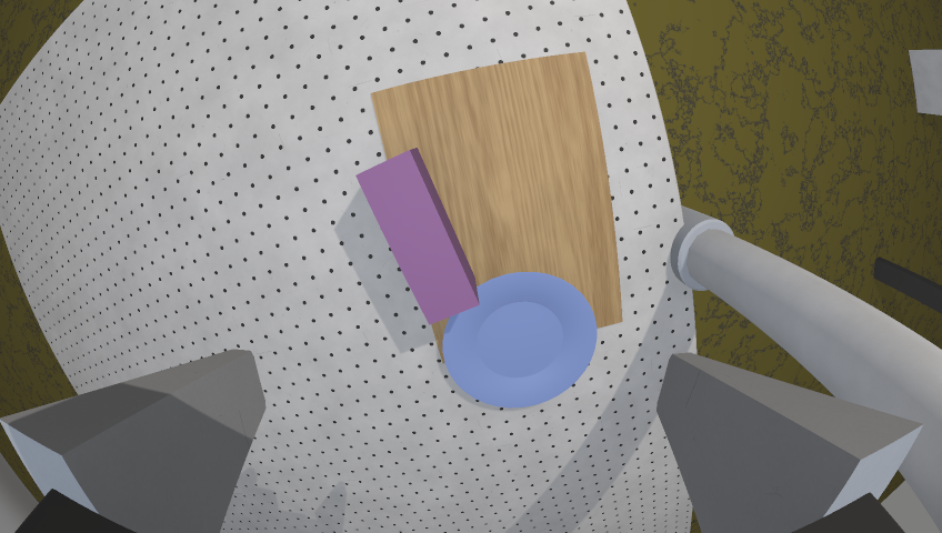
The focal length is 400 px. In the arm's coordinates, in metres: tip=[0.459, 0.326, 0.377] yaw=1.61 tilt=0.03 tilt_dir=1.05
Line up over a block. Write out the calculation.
Block: pixel (420, 235)
Going straight down, the gripper lands at: (453, 186)
Gap right in the picture ≈ -0.029 m
Gap up in the picture ≈ -0.033 m
Picture right, in the arm's axes = (cos(yaw), sin(yaw)) = (cos(1.61), sin(1.61)) = (-0.039, 0.999)
Picture up, in the arm's axes = (-sin(yaw), cos(yaw)) = (-0.999, -0.039)
Move = gap right × picture right + gap up × picture up = -0.029 × (-0.039, 0.999) + (-0.033) × (-0.999, -0.039) = (0.034, -0.028) m
Goal = tip + move = (0.459, 0.326) + (0.034, -0.028) = (0.493, 0.298) m
Distance to move = √(0.034² + (-0.028)²) = 0.044 m
Lined up to begin with (within 0.02 m)? 0.044 ≥ 0.02, so no
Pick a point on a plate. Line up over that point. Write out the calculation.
Plate: pixel (521, 340)
Going straight down, the gripper lands at: (453, 186)
Gap right in the picture ≈ 0.078 m
Gap up in the picture ≈ -0.174 m
Picture right, in the arm's axes = (cos(yaw), sin(yaw)) = (cos(1.61), sin(1.61)) = (-0.039, 0.999)
Picture up, in the arm's axes = (-sin(yaw), cos(yaw)) = (-0.999, -0.039)
Move = gap right × picture right + gap up × picture up = 0.078 × (-0.039, 0.999) + (-0.174) × (-0.999, -0.039) = (0.171, 0.085) m
Goal = tip + move = (0.459, 0.326) + (0.171, 0.085) = (0.630, 0.411) m
Distance to move = √(0.171² + 0.085²) = 0.191 m
Lined up to begin with (within 0.02 m)? 0.191 ≥ 0.02, so no
